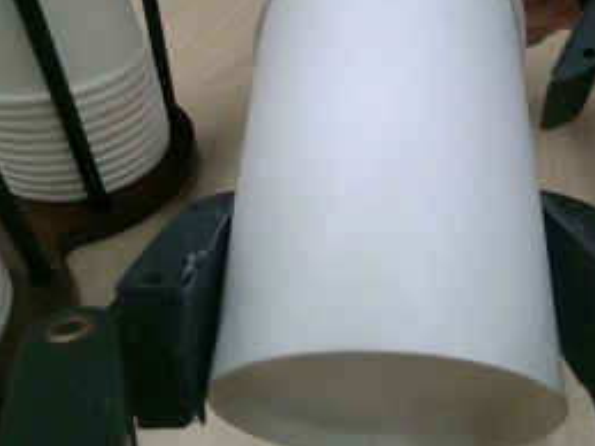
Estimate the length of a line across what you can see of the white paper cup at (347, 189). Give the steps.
Physical span ~ 4.8 cm
Edge pixels: (237, 189), (536, 189)
Span in pixels = 536 - 237 = 299 px
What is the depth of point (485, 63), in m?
0.082
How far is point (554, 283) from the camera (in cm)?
8.3
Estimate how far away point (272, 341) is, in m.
0.063
